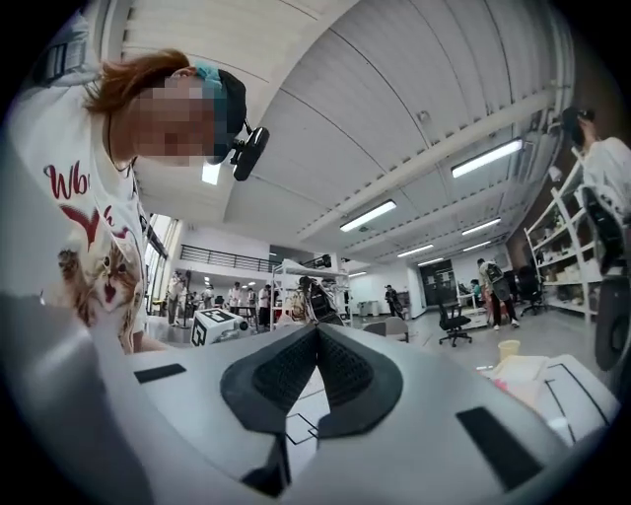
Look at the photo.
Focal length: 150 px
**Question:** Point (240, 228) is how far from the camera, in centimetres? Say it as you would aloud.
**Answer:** three hundred forty-two centimetres

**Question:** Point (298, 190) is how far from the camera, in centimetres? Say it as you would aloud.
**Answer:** two hundred fifty-three centimetres

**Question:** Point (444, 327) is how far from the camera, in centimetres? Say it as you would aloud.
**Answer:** two hundred fourteen centimetres

